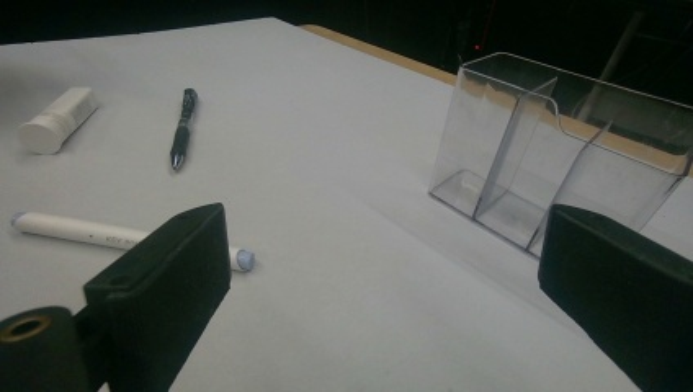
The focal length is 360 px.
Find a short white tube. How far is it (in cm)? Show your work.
Location: (58, 120)
Opposite edges: (48, 106), (70, 135)
Apparent size = sqrt((70 - 48)**2 + (135 - 106)**2) = 36 px
True size ~ 2.9 cm
Depth = focal length * true size / apparent size = 360 * 2.9 / 36 = 29.0 cm
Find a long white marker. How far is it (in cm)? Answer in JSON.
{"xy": [123, 237], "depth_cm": 20.7}
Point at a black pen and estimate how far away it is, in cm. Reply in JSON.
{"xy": [182, 128], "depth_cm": 31.1}
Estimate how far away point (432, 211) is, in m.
0.27
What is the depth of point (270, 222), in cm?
24.1
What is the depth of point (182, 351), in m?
0.07
